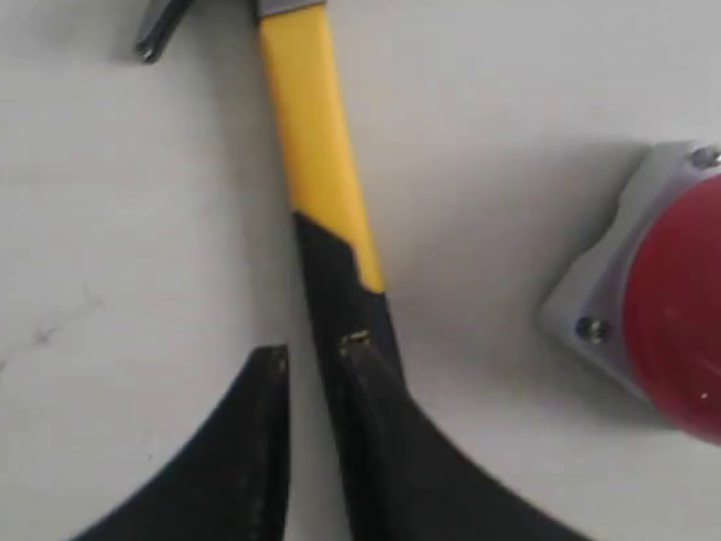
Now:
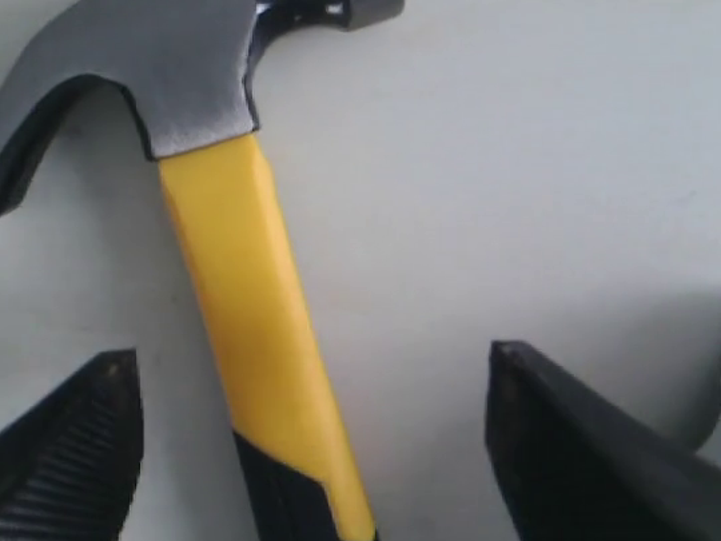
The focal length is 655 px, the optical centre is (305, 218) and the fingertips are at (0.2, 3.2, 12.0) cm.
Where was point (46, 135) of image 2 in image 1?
[189, 3]
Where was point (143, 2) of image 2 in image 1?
out of view
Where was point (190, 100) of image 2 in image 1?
out of view
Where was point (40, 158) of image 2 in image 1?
[179, 22]
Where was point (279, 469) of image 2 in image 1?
[322, 233]
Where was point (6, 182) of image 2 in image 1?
[161, 33]
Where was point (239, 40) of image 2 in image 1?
out of view
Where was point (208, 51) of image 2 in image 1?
out of view
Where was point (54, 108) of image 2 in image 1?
out of view
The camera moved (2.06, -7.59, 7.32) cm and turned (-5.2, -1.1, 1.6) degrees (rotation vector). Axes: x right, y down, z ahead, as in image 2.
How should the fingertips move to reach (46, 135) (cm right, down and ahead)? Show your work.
Same point in image 1: (189, 3)
Lens distortion: small
Without the rotation = (189, 3) rotated by (5.2, 1.1, -1.6) degrees = (191, -61)
Disparity in y = -61 - 135 = -196 px
Pixels from centre = -61 - 218 = -279 px
Depth = (focal length * move down - pixels from centre * move ahead) / disparity = (655 * (-7.59) - (-279) * 7.32) / (-196) = (-4971.45 - (-2042.28)) / (-196) = -2929.17 / (-196) = 14.9 cm
Right of the camera = (x - centre x) * depth / focal length = (46 - 305) * 14.9 / 655 = -5.9 cm
Down from the camera = (y - centre y) * depth / focal length = (135 - 218) * 14.9 / 655 = -1.9 cm
From the fingertips = (right, down, depth) - fingertips = (-5.9, -1.9, 14.9) - (0.2, 3.2, 12.0) = (-6.1, -5.1, 2.9) cm
Would the fingertips close on that exact spot? no
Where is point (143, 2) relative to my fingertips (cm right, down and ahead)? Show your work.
Same point in image 1: out of view, so can't triangulate
Estimated depth: about 14.0 cm
Right of the camera = (x - centre x) * depth / focal length = (143 - 305) * 14.0 / 655 = -3.5 cm
Down from the camera = (y - centre y) * depth / focal length = (2 - 218) * 14.0 / 655 = -4.6 cm
From the fingertips = (right, down, depth) - fingertips = (-3.5, -4.6, 14.0) - (0.2, 3.2, 12.0) = (-3.7, -7.8, 2.0) cm
Would the fingertips close on that exact spot? no
